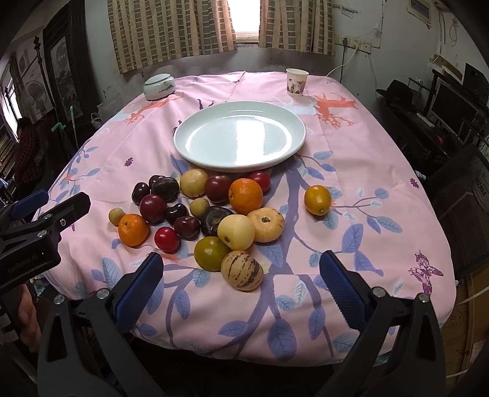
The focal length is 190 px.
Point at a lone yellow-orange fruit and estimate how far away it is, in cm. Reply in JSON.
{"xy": [317, 200], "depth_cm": 22.3}
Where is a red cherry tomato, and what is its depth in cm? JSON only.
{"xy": [167, 240], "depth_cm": 21.0}
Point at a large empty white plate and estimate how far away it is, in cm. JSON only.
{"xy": [240, 136], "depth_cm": 36.3}
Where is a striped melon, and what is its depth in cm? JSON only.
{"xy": [242, 270], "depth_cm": 15.6}
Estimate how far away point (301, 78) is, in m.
0.463
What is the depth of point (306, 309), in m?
0.151
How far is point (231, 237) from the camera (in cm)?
18.3
